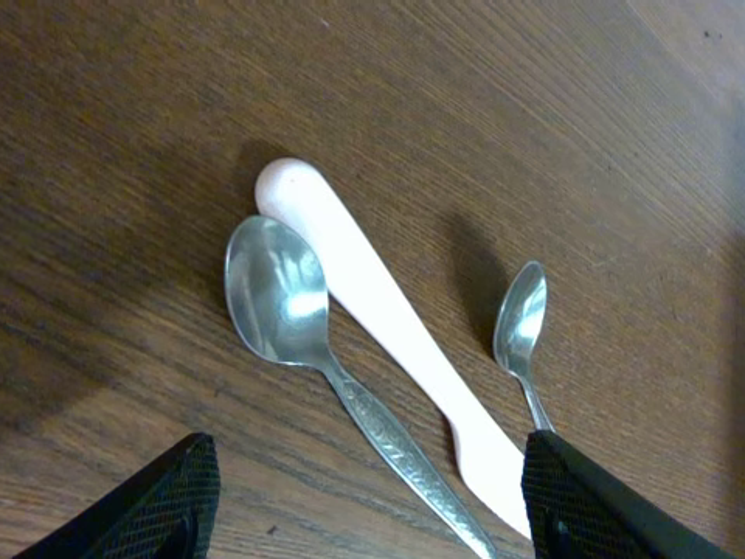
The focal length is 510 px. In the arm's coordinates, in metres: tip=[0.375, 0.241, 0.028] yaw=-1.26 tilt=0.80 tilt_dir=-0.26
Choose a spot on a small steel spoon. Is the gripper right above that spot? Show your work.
Small steel spoon: at (523, 328)
Spot straight below the gripper: (289, 436)
Offset right in the image ≈ 0.078 m
Offset up in the image ≈ 0.033 m
Image right, in the arm's axes = (cos(yaw), sin(yaw)) = (cos(-1.26), sin(-1.26)) = (0.306, -0.952)
Image up, in the arm's axes = (-sin(yaw), cos(yaw)) = (0.952, 0.306)
Move = offset right · image right + offset up · image up = 0.078 · (0.306, -0.952) + 0.033 · (0.952, 0.306) = (0.055, -0.064) m
New position = tip + move = (0.375, 0.241) + (0.055, -0.064) = (0.430, 0.177) m
Length of the move = √(0.055² + (-0.064)²) = 0.084 m
Lined up (within 0.02 m)? 0.084 ≥ 0.02, so no
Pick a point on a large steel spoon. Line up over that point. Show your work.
Large steel spoon: at (303, 328)
Spot straight below the gripper: (289, 436)
Offset right in the image ≈ -0.002 m
Offset up in the image ≈ 0.028 m
Image right, in the arm's axes = (cos(yaw), sin(yaw)) = (cos(-1.26), sin(-1.26)) = (0.306, -0.952)
Image up, in the arm's axes = (-sin(yaw), cos(yaw)) = (0.952, 0.306)
Move = offset right · image right + offset up · image up = -0.002 · (0.306, -0.952) + 0.028 · (0.952, 0.306) = (0.026, 0.010) m
New position = tip + move = (0.375, 0.241) + (0.026, 0.010) = (0.401, 0.251) m
Length of the move = √(0.026² + 0.010²) = 0.028 m
Lined up already (within 0.02 m)? 0.028 ≥ 0.02, so no
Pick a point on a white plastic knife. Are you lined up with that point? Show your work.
White plastic knife: at (388, 328)
Spot straight below the gripper: (289, 436)
Offset right in the image ≈ 0.028 m
Offset up in the image ≈ 0.030 m
Image right, in the arm's axes = (cos(yaw), sin(yaw)) = (cos(-1.26), sin(-1.26)) = (0.306, -0.952)
Image up, in the arm's axes = (-sin(yaw), cos(yaw)) = (0.952, 0.306)
Move = offset right · image right + offset up · image up = 0.028 · (0.306, -0.952) + 0.030 · (0.952, 0.306) = (0.037, -0.017) m
New position = tip + move = (0.375, 0.241) + (0.037, -0.017) = (0.412, 0.224) m
Length of the move = √(0.037² + (-0.017)²) = 0.041 m
Lined up (within 0.02 m)? 0.041 ≥ 0.02, so no
